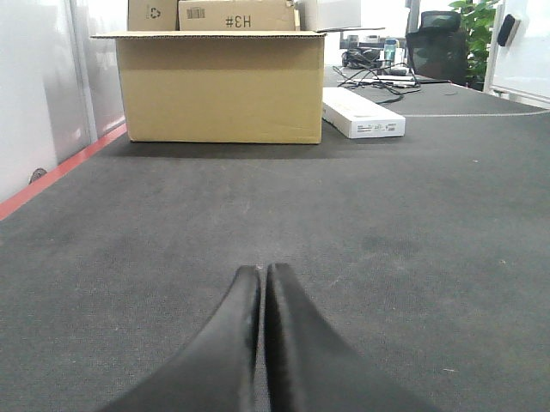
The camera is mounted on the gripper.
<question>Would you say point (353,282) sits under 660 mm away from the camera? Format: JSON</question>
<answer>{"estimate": true}</answer>
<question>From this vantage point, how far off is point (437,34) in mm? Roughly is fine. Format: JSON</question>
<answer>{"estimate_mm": 3173}</answer>
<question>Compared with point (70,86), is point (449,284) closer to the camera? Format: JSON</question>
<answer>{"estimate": true}</answer>
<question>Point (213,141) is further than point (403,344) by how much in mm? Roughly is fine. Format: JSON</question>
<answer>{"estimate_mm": 626}</answer>
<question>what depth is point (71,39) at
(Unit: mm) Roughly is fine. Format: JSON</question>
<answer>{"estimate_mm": 969}</answer>
